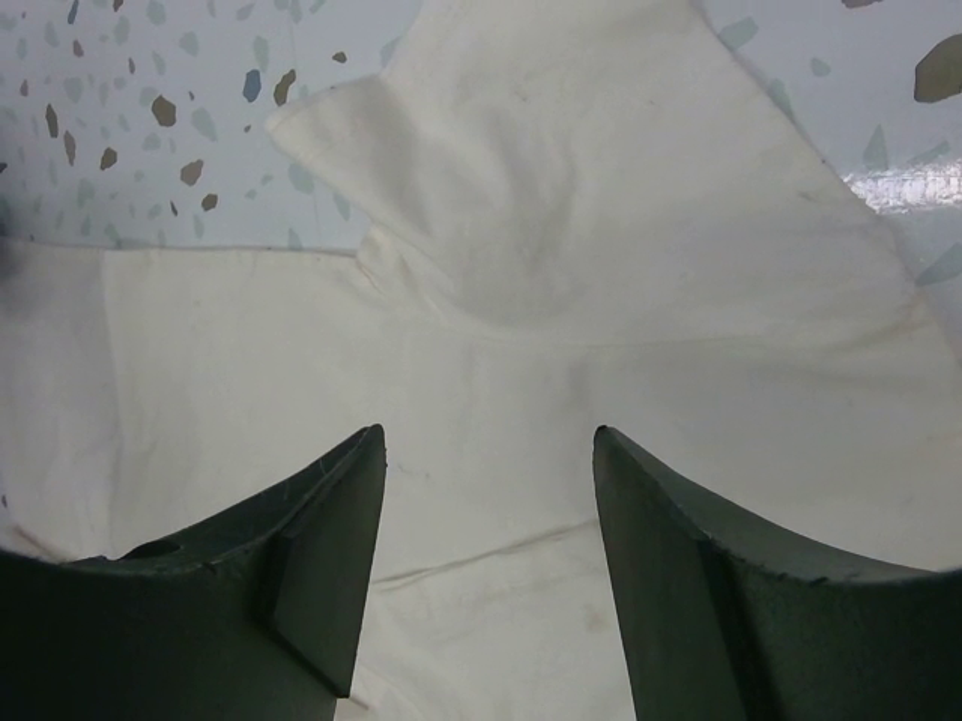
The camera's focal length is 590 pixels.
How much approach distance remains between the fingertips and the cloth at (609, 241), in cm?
around 10.3 cm
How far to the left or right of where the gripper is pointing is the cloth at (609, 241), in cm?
4.6 cm to the right
